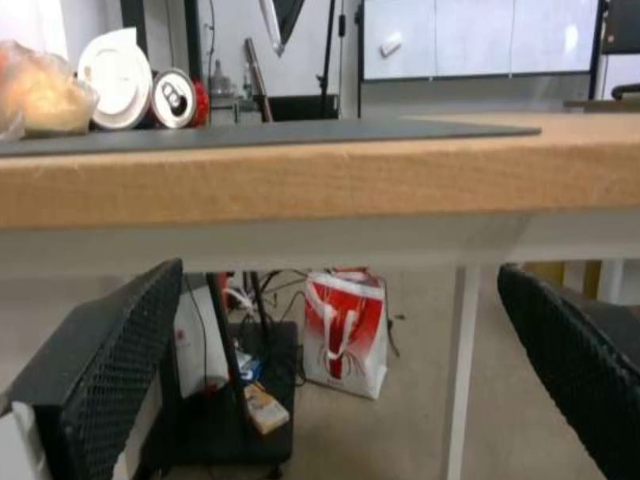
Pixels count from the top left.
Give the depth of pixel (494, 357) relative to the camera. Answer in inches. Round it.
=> About 62 in.
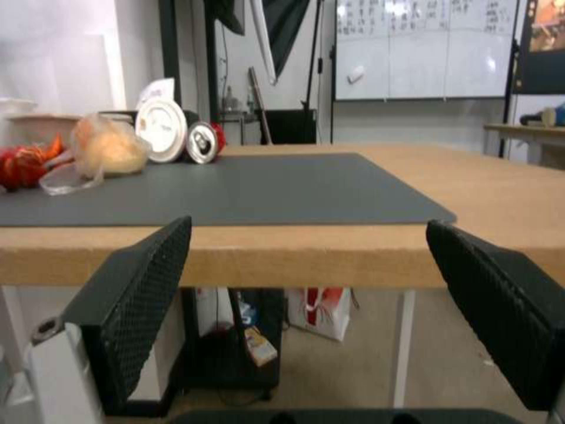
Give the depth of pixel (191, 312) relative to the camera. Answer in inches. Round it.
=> About 43 in.
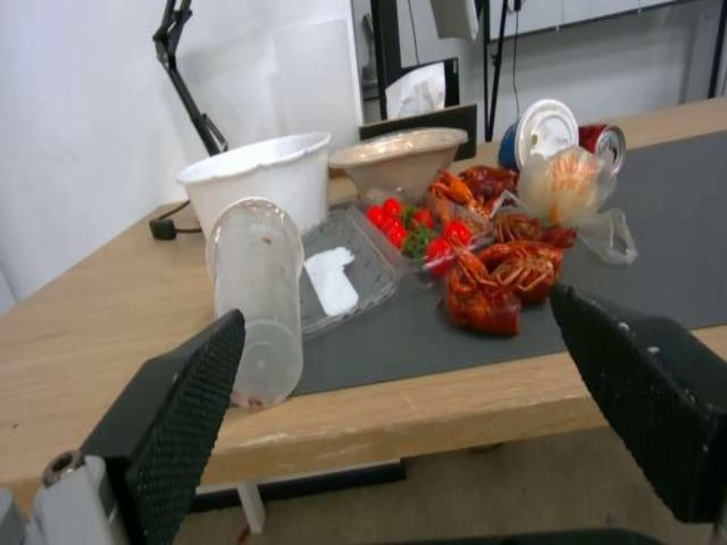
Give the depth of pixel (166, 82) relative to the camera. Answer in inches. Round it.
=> About 30 in.
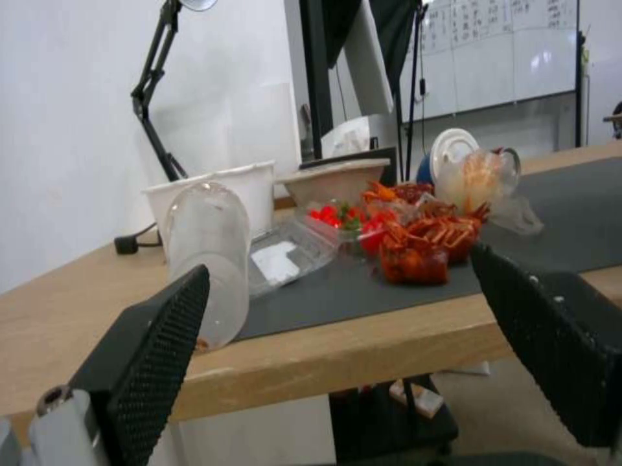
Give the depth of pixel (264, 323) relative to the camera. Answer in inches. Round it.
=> About 10 in.
